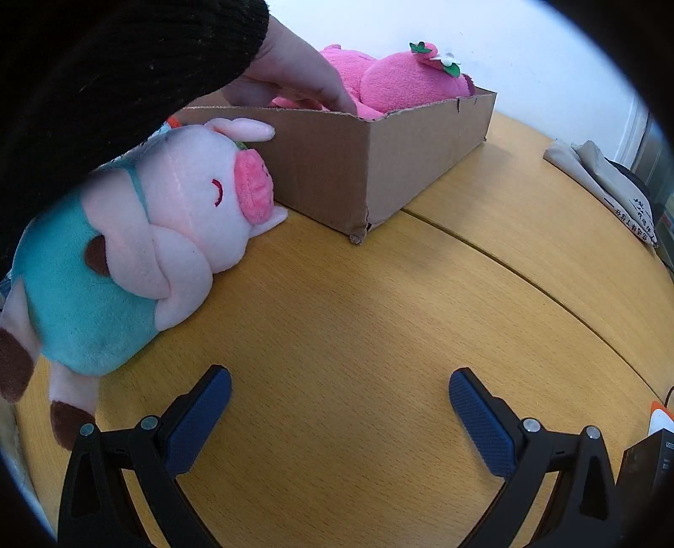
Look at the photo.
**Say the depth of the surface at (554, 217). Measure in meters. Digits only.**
0.197

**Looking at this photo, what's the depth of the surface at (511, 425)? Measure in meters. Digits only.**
0.062

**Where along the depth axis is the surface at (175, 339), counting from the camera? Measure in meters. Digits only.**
0.121

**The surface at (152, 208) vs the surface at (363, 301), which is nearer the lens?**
surface at (152, 208)

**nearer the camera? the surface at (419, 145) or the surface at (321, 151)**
surface at (321, 151)

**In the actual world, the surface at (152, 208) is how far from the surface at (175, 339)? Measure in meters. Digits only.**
0.073

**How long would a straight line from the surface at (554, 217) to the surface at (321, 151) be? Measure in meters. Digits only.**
0.249

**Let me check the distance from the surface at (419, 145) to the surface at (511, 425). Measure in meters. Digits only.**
0.160

